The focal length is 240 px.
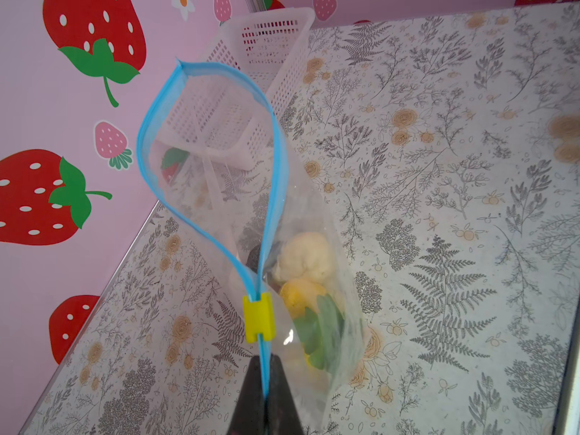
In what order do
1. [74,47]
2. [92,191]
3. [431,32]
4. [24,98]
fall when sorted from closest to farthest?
[24,98] < [74,47] < [92,191] < [431,32]

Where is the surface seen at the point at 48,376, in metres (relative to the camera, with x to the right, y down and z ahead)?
(-0.546, 0.335, 0.481)

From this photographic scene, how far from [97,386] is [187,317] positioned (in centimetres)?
22.8

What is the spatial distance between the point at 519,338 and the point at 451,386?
9.1 centimetres

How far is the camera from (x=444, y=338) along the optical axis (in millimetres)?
315

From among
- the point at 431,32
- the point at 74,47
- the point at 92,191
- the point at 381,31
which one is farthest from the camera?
the point at 381,31

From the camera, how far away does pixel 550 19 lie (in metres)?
0.457

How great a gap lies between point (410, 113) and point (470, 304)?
1.010 ft

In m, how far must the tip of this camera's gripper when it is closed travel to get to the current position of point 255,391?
0.021

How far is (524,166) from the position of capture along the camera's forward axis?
14.68 inches

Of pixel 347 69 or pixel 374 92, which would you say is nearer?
pixel 374 92

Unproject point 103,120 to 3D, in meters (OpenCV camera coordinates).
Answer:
(-0.386, -0.186, 0.474)

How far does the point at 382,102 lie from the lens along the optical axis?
1.619 feet

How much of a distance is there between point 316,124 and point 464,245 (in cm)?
33.1

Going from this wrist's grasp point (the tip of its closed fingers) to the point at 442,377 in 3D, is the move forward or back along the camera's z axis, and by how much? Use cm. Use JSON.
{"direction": "forward", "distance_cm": 20.9}

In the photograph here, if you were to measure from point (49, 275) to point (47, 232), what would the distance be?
8.6 centimetres

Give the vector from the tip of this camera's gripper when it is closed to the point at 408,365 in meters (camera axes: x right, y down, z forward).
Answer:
(0.157, 0.119, 0.222)

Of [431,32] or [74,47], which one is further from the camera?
[431,32]

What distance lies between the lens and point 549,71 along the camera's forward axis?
1.376ft

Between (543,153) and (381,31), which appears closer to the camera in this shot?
(543,153)

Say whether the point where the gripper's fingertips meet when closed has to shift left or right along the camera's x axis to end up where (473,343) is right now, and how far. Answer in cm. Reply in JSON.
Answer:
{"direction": "right", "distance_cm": 22.7}

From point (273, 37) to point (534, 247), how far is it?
1.989ft

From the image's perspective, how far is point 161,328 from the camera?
43.8 centimetres

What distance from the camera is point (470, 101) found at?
1.438ft

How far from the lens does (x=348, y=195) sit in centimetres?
43.5

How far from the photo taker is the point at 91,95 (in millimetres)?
449

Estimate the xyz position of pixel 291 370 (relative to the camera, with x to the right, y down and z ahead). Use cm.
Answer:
(0.0, 8.9, 14.8)
